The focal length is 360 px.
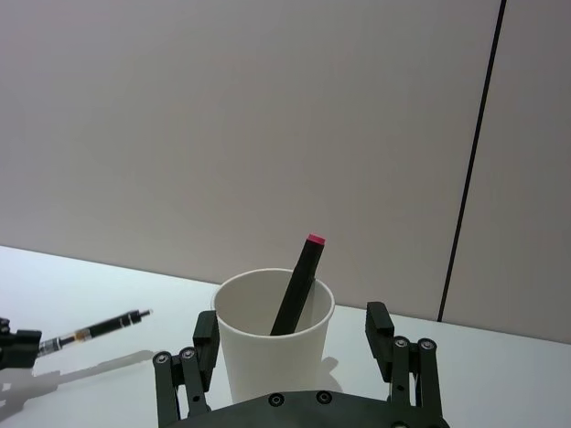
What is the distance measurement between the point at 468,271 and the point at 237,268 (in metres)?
0.271

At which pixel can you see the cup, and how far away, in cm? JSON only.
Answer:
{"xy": [267, 362], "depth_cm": 23.0}

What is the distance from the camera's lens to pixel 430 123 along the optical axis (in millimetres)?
347

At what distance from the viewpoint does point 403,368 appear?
0.428 feet

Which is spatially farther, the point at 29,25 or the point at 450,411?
the point at 29,25

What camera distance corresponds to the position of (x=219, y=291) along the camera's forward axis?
0.887 feet

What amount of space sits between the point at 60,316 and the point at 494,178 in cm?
49.5

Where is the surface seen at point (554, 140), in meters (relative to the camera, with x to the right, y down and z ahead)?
(0.241, -0.066, 0.322)

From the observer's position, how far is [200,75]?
396 millimetres

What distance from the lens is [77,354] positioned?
364mm

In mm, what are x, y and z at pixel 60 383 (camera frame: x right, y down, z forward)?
(-211, 159, 332)

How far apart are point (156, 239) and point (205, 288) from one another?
0.095 metres

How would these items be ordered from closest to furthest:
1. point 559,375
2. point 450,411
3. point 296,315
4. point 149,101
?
point 296,315
point 450,411
point 559,375
point 149,101

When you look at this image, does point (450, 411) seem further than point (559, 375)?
No

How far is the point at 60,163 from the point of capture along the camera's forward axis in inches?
19.26

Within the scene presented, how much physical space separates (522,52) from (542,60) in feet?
0.056

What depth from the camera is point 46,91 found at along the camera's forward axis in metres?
0.456

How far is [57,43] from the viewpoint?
0.429 m
